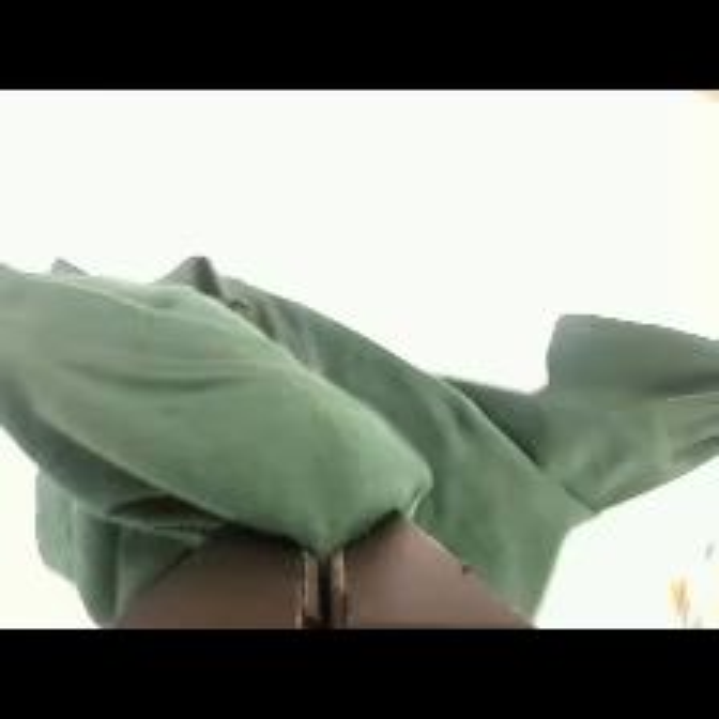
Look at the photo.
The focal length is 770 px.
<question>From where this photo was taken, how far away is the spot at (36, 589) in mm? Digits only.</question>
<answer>365</answer>
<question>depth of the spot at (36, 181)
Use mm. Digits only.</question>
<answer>387</answer>
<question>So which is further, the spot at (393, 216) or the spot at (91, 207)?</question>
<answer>spot at (393, 216)</answer>
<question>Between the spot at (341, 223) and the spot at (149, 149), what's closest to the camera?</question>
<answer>spot at (149, 149)</answer>
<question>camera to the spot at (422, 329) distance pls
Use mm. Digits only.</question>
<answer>540</answer>
